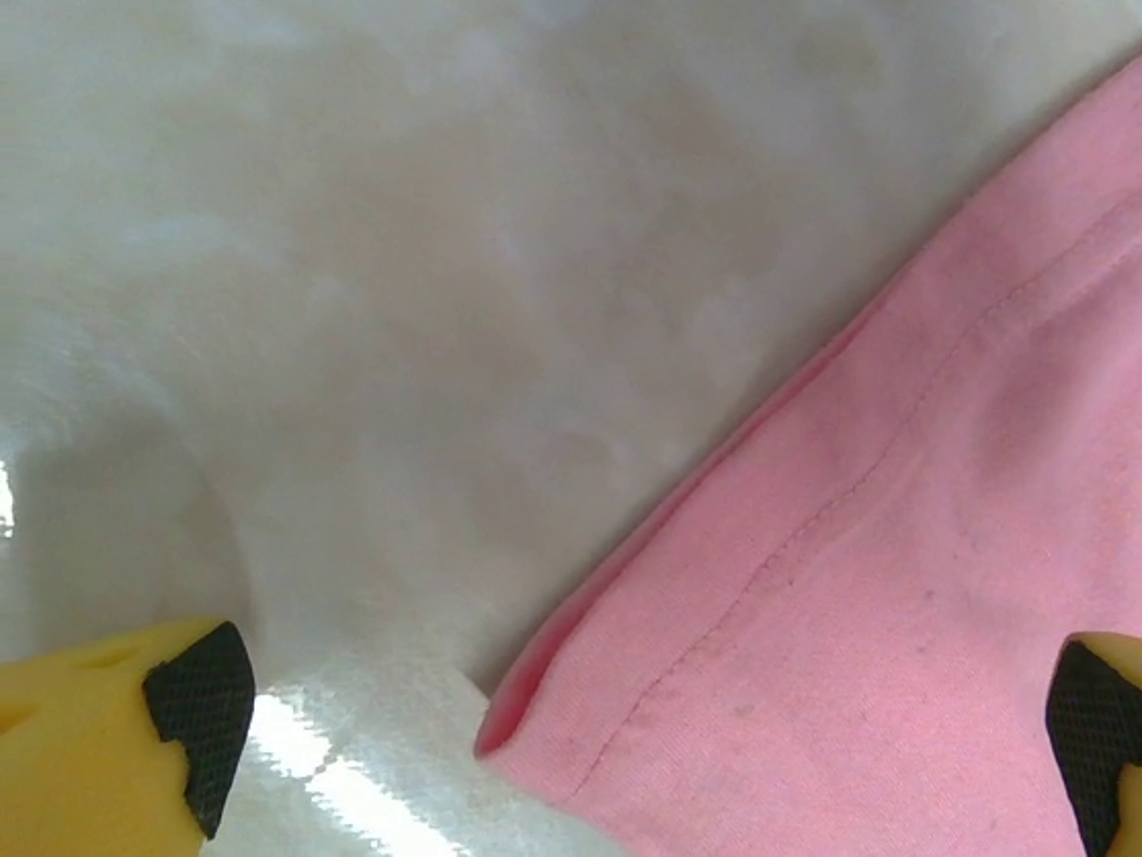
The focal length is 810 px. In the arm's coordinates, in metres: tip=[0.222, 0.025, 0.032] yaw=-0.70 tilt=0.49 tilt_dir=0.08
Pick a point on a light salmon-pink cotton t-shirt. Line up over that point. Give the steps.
Light salmon-pink cotton t-shirt: at (1050, 441)
Spot straight below the gripper: (595, 596)
Error right in the image ≈ 0.080 m
Error up in the image ≈ 0.018 m
Image right, in the arm's axes = (cos(yaw), sin(yaw)) = (cos(-0.70), sin(-0.70)) = (0.765, -0.644)
Image up, in the arm's axes = (-sin(yaw), cos(yaw)) = (0.644, 0.765)
Move = error right * image right + error up * image up = 0.080 * (0.765, -0.644) + 0.018 * (0.644, 0.765) = (0.073, -0.038) m
New position = tip + move = (0.222, 0.025) + (0.073, -0.038) = (0.295, -0.013) m
Length of the move = sqrt(0.073^2 + (-0.038)^2) = 0.082 m
Lined up already (within 0.02 m)? 0.082 >= 0.02, so no
